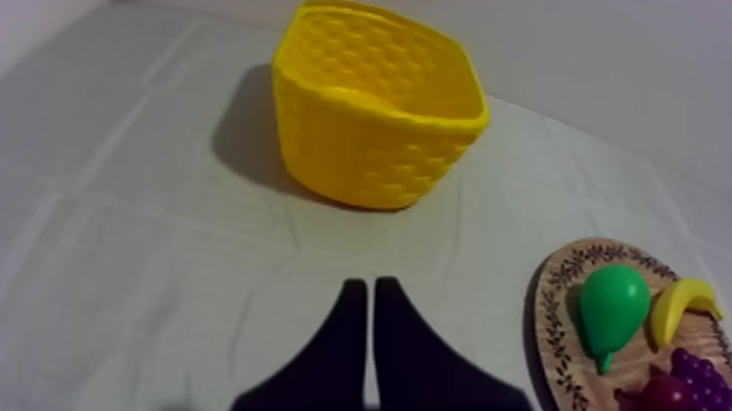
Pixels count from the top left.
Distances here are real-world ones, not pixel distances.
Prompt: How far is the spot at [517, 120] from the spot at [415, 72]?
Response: 0.235 m

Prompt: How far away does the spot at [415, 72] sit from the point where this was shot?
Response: 0.537 m

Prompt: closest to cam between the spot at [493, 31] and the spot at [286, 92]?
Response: The spot at [286, 92]

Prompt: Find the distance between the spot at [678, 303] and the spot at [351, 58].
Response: 0.476 m

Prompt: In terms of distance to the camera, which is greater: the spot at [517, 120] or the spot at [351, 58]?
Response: The spot at [517, 120]

